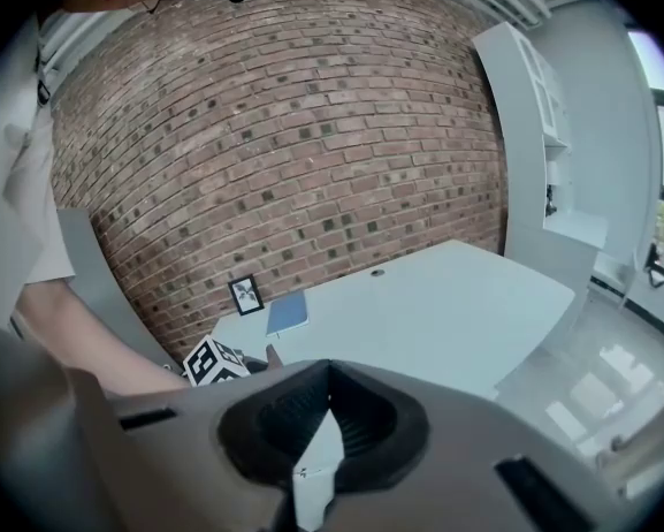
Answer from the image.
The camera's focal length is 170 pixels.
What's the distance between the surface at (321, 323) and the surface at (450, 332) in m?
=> 0.355
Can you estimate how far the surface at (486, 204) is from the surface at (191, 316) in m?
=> 1.692
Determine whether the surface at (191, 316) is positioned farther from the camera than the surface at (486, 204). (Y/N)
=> N
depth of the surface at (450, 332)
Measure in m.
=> 0.343
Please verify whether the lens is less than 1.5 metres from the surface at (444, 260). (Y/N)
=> Y
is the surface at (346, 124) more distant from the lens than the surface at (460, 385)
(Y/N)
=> Y
